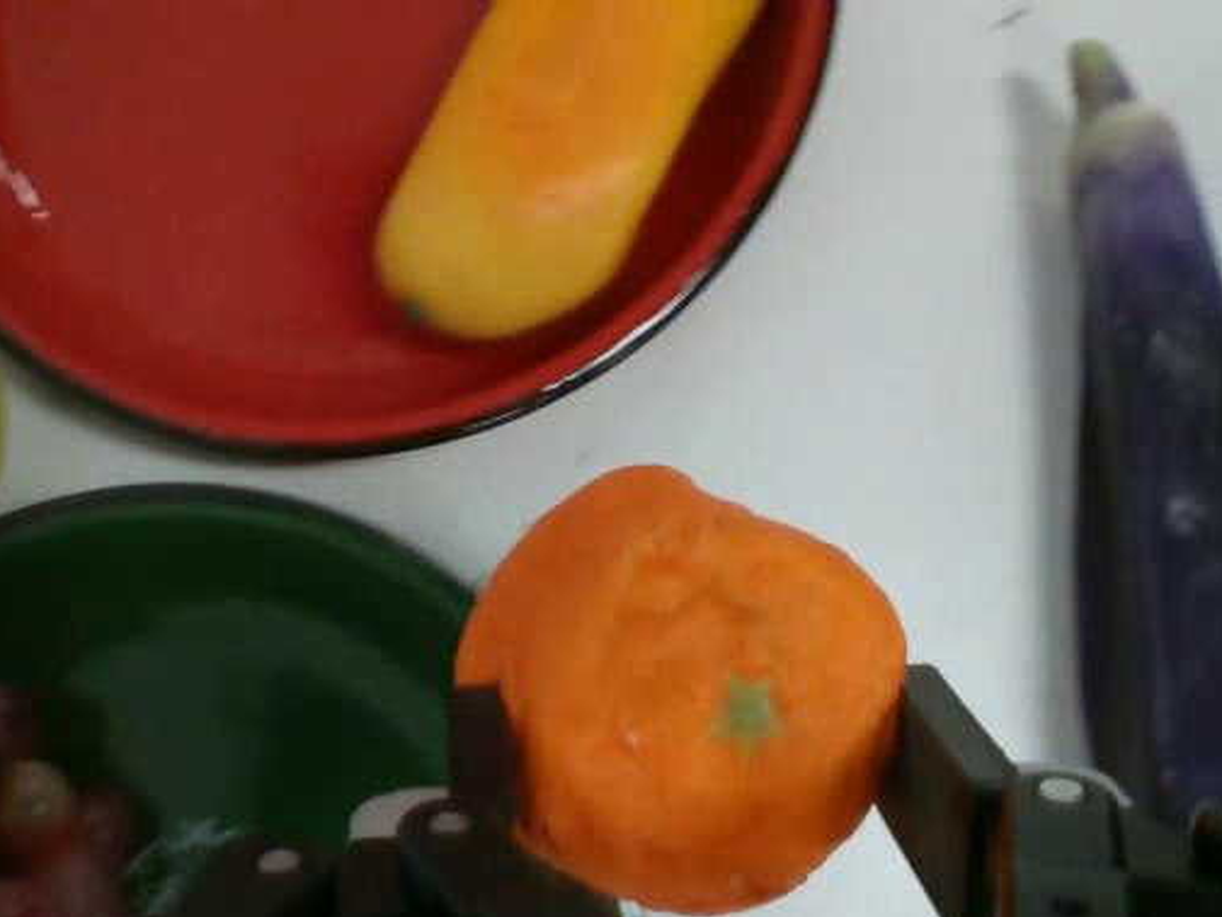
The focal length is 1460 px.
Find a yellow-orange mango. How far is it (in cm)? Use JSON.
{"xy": [554, 146], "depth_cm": 31.4}
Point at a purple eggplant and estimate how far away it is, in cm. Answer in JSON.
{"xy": [1150, 437], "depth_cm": 31.0}
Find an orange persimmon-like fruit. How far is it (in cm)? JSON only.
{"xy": [689, 682], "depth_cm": 17.8}
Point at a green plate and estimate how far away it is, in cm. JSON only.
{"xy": [253, 631], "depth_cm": 35.4}
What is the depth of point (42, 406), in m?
0.367
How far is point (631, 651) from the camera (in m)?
0.181
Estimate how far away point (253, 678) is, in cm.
35.5
